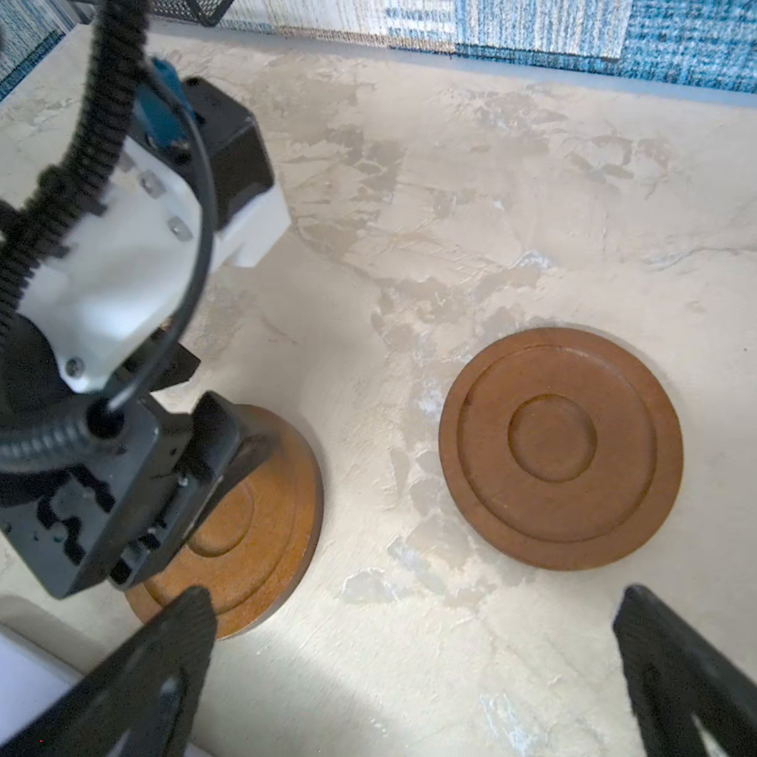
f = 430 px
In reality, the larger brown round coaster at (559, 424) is 10.8 cm wide.
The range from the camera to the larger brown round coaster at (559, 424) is 20.8 cm.
